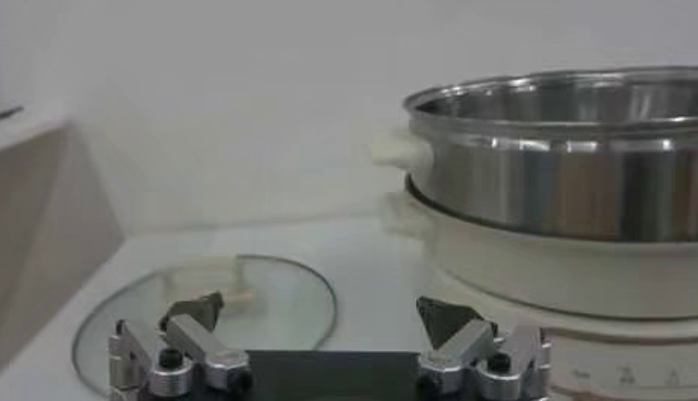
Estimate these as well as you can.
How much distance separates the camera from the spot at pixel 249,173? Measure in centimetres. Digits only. 77.5
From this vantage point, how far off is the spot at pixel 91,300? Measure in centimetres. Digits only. 63.8
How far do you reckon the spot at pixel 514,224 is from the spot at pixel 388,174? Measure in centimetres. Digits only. 45.6
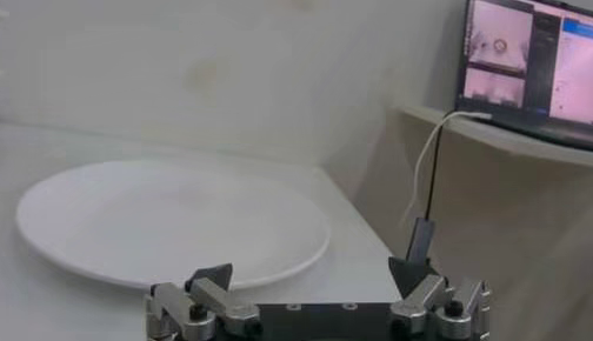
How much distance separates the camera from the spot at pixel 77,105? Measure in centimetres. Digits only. 70.1
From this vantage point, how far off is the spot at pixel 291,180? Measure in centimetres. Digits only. 66.9
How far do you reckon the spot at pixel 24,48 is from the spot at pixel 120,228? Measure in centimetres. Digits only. 48.1
